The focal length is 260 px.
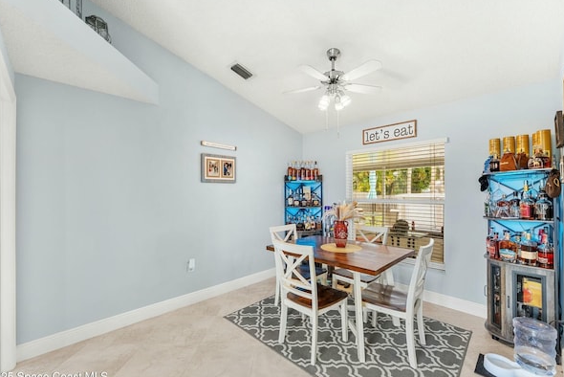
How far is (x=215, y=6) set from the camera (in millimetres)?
2300

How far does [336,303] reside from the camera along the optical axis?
89.1 inches

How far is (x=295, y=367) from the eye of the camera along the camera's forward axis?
6.74ft

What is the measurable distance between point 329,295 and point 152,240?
1977mm

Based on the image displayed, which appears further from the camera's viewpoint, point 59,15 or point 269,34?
point 269,34

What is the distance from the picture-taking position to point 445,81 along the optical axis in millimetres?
2728

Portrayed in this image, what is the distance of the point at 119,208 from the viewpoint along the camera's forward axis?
8.83 ft

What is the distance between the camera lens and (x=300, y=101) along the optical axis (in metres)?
3.69

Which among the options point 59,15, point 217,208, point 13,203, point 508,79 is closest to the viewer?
point 59,15

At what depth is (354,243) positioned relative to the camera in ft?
9.64

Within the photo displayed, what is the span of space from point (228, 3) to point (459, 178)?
2.93m

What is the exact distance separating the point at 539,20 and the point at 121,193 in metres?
3.78

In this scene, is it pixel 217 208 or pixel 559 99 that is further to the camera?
pixel 217 208

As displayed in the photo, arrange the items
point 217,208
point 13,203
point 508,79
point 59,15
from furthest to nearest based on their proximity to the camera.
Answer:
point 217,208 → point 508,79 → point 13,203 → point 59,15

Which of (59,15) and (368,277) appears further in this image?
(368,277)

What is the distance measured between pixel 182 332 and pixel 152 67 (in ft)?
9.16

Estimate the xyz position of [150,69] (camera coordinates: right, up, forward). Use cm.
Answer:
(-143, 130, 291)

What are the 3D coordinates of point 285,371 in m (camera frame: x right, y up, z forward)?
(0.03, -1.40, 2.01)

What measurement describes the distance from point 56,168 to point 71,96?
2.19 feet

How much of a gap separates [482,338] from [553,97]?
91.2 inches

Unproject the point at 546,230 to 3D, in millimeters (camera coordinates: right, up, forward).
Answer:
(2345, -369, 2325)

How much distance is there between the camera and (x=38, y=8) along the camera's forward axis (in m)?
1.57

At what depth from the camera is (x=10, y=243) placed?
6.74ft
